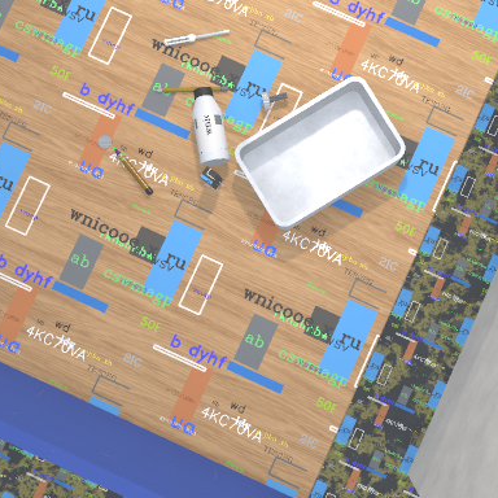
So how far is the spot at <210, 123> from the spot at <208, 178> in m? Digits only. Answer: 0.09
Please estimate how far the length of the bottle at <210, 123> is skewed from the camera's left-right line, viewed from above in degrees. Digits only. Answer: 80
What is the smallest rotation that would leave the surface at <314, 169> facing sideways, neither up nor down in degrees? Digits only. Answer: 90
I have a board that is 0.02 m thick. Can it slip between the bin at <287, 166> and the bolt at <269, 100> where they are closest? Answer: yes
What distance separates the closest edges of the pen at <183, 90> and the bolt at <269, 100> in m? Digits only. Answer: 0.06
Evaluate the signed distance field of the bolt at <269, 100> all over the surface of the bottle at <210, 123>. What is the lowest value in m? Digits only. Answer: 0.07
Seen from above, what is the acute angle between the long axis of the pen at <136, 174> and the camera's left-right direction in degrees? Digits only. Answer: 51
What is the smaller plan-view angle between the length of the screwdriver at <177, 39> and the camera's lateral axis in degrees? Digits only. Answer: 10
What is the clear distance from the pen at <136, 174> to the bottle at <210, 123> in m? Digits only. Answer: 0.09
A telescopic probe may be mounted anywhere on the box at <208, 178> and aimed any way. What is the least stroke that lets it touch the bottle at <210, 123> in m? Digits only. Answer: 0.01
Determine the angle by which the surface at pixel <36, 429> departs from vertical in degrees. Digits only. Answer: 1
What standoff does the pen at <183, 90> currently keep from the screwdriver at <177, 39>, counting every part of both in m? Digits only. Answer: 0.07
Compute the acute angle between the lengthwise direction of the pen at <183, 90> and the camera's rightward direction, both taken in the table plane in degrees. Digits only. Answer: 1
